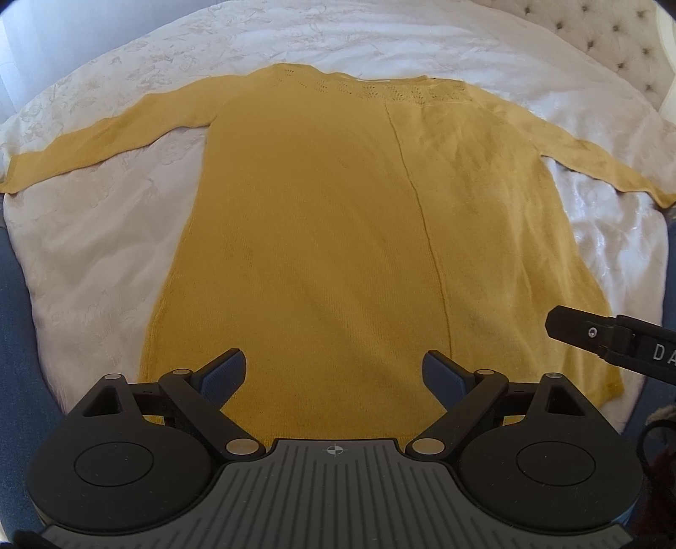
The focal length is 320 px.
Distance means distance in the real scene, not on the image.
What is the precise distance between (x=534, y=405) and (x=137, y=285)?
26.9cm

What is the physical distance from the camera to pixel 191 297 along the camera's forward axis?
214mm

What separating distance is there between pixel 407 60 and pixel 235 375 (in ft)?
1.877

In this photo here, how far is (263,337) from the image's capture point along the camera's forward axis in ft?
0.674

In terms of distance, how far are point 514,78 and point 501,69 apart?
0.035 metres

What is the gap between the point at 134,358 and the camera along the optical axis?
196mm

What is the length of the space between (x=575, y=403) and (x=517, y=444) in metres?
0.030

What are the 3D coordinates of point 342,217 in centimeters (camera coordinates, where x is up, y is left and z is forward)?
(5.3, -0.6, 25.6)

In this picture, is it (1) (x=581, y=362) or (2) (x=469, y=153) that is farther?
(2) (x=469, y=153)

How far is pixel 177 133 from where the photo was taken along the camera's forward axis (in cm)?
30.9

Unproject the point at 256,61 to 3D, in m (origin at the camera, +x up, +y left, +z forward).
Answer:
(0.365, 0.130, 0.416)

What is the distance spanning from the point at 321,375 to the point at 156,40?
2.588 ft

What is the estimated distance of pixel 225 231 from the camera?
0.243 metres

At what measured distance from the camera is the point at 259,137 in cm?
30.1

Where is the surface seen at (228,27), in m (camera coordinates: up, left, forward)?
(0.567, 0.238, 0.499)

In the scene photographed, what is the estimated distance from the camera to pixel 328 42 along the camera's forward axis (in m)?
0.462

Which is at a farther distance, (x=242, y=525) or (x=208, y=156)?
(x=208, y=156)

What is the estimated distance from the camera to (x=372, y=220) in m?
0.257

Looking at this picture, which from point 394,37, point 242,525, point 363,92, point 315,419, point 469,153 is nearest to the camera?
point 242,525

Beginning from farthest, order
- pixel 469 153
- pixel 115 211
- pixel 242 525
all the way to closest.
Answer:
pixel 469 153
pixel 115 211
pixel 242 525

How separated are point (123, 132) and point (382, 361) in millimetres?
416

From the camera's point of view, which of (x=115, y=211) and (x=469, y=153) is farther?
(x=469, y=153)

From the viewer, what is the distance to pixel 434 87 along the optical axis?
39.8cm
